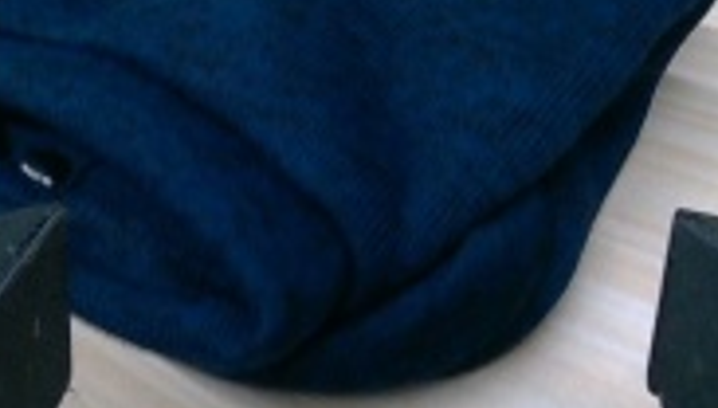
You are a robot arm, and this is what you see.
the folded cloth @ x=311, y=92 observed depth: 0.181 m
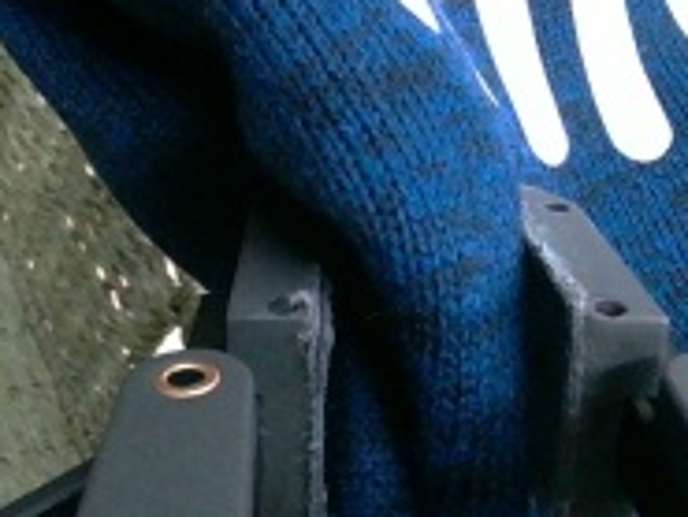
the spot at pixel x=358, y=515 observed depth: 0.085 m
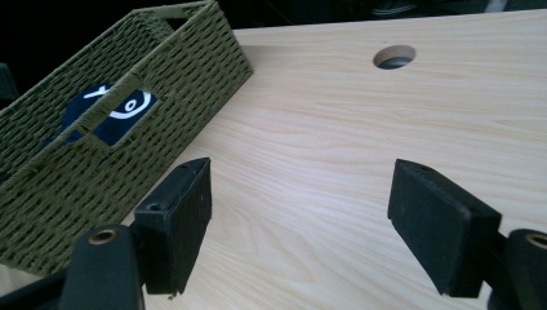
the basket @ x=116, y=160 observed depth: 0.330 m
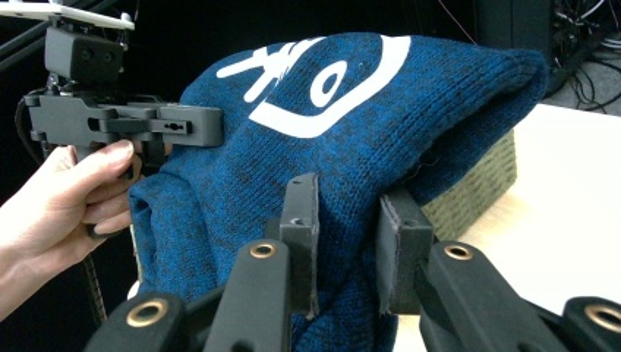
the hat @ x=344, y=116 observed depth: 0.098 m
